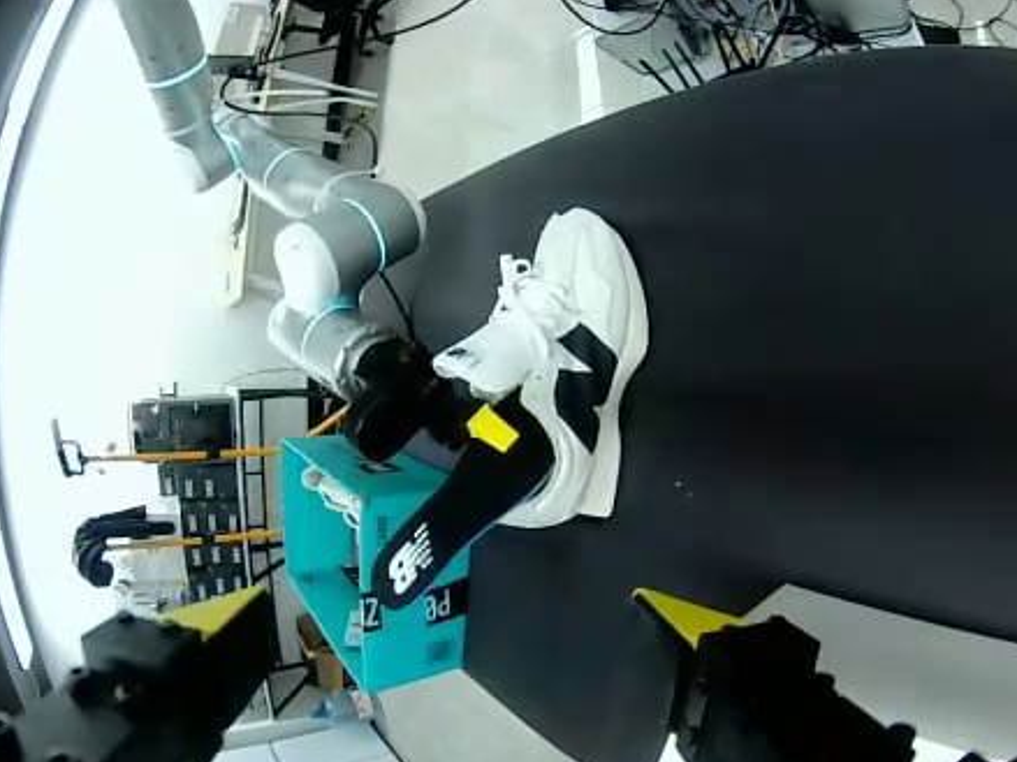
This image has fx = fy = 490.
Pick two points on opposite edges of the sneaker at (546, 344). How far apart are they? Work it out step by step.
Physical size ≈ 23.5 cm
Edges: (509, 259), (613, 496)
Apparent size = √((613 − 509)² + (496 − 259)²) = 259 px
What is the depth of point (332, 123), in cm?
317.5
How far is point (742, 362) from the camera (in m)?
0.316
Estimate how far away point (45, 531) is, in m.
2.496
